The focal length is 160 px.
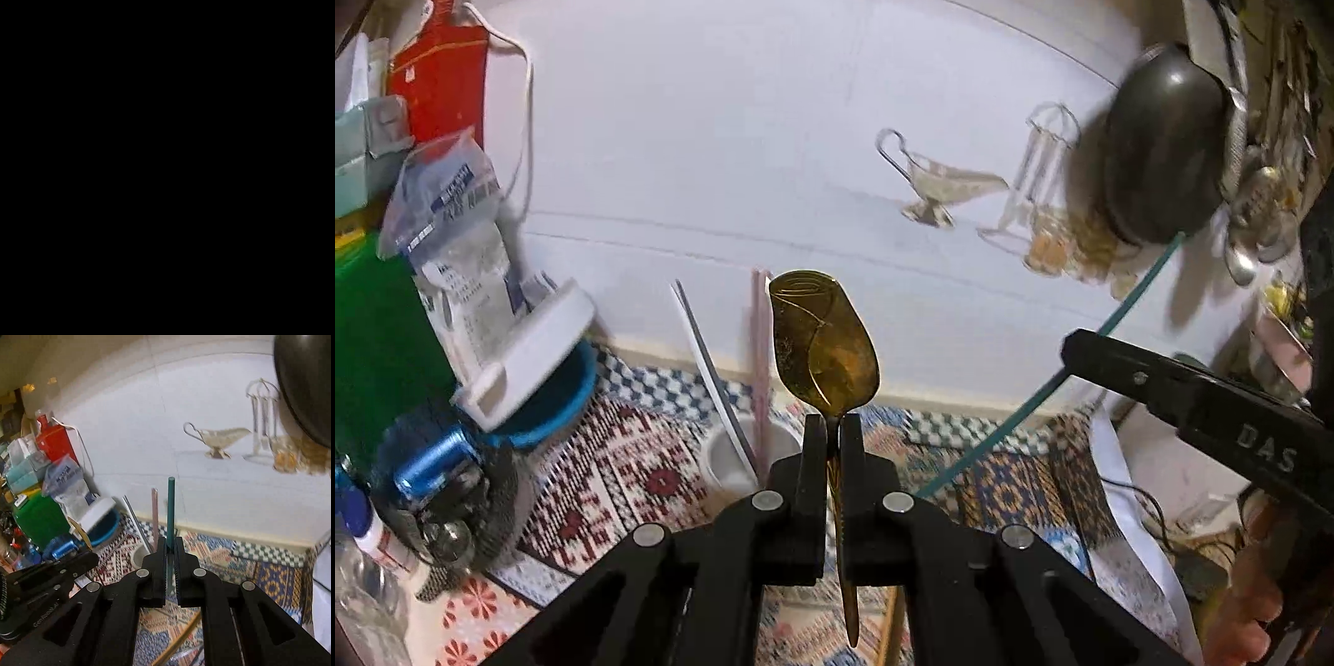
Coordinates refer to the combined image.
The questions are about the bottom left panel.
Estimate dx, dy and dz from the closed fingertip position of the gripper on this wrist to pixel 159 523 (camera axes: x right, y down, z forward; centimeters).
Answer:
(-2.4, 3.9, 38.3)

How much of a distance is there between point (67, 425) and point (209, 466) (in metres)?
0.507

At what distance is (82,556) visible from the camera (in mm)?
149

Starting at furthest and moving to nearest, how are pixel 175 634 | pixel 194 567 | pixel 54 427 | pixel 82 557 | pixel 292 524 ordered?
pixel 54 427 > pixel 292 524 > pixel 175 634 > pixel 82 557 > pixel 194 567

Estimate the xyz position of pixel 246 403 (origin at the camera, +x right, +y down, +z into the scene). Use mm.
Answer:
(139, -170, 207)

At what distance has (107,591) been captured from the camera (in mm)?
66

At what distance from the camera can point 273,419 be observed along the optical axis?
199 mm

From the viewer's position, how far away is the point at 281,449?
22.3cm

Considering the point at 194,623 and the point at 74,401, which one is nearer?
the point at 194,623

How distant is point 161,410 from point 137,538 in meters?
0.400

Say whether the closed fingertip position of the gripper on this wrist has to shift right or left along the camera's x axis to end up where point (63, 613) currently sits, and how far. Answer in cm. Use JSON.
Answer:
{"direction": "left", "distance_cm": 4.7}

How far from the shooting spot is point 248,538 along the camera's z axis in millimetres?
375

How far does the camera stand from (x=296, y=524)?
287mm

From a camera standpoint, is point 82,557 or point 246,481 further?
point 246,481

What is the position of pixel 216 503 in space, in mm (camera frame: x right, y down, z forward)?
(127, 6, 375)

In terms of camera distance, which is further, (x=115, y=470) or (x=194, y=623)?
(x=115, y=470)

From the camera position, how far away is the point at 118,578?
397 millimetres

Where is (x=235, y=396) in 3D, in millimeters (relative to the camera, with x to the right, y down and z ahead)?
(121, -182, 209)

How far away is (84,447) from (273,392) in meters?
0.555

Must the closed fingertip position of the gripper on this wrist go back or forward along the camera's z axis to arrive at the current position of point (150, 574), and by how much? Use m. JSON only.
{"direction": "back", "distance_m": 0.052}

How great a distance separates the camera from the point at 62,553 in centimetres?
43.7

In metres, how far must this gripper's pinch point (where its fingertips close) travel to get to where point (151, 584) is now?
0.058

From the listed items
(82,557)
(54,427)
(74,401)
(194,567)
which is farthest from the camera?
(54,427)

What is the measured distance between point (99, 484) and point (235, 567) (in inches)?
21.53

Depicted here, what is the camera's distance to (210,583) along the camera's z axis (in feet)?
0.221

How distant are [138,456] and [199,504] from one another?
0.666ft

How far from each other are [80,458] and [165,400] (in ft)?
1.345
